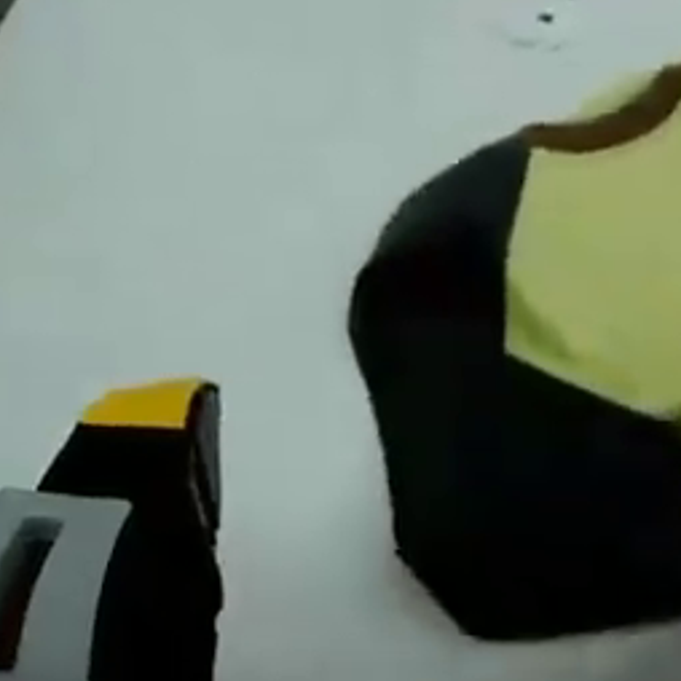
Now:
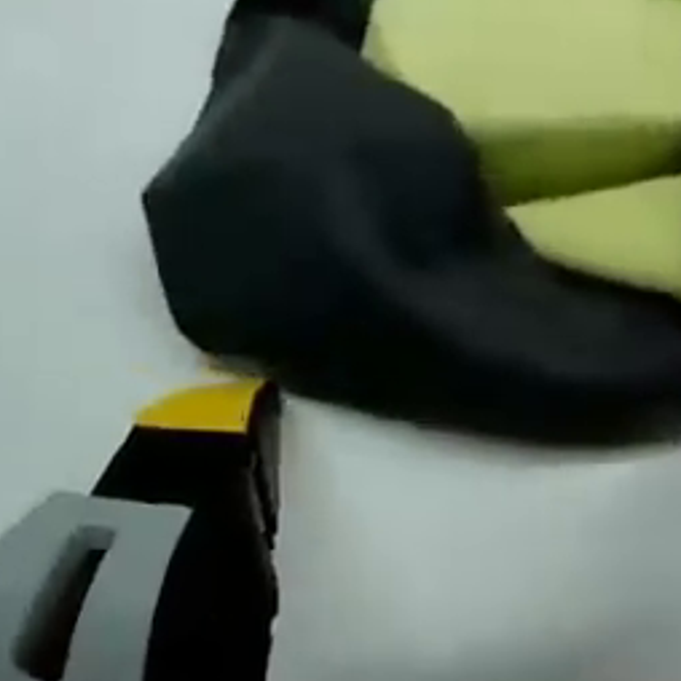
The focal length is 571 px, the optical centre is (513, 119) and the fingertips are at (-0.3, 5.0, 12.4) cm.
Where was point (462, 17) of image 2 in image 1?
[582, 254]
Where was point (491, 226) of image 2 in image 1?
out of view
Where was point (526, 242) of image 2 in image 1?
out of view
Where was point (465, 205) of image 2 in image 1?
[672, 464]
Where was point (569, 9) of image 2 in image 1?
[668, 202]
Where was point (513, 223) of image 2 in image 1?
out of view
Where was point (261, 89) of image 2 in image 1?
[457, 419]
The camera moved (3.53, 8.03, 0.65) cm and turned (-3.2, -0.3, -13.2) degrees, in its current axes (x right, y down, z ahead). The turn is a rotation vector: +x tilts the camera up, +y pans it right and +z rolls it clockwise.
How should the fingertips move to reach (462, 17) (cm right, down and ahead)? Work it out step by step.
Match in image 1: (582, 254)
Lens distortion: small
Without the rotation = (582, 254) rotated by (3.2, 0.3, 13.2) degrees = (556, 233)
Parallax in y = 233 - 17 = 216 px
Pixels from centre = 233 - 119 = 114 px
Depth = (focal length * move down - pixels from centre * move ahead) / parallax = (571 * 8.03 - 114 * 0.65) / 216 = (4585.13 - 74.1) / 216 = 4511.03 / 216 = 20.9 cm
Right of the camera = (x - centre x) * depth / focal length = (462 - 513) * 20.9 / 571 = -1.9 cm
Down from the camera = (y - centre y) * depth / focal length = (17 - 119) * 20.9 / 571 = -3.7 cm
Offset = (right, down, depth) - fingertips = (-1.9, -3.7, 20.9) - (-0.3, 5.0, 12.4) = (-1.6, -8.7, 8.5) cm
Between the fingers? no
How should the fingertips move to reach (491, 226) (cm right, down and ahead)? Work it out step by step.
Match in image 1: out of view, so can't triangulate
Depth by eye ~ 14.1 cm
Right of the camera = (x - centre x) * depth / focal length = (491 - 513) * 14.1 / 571 = -0.5 cm
Down from the camera = (y - centre y) * depth / focal length = (226 - 119) * 14.1 / 571 = 2.6 cm
Offset = (right, down, depth) - fingertips = (-0.5, 2.6, 14.1) - (-0.3, 5.0, 12.4) = (-0.2, -2.4, 1.7) cm
Between the fingers? no
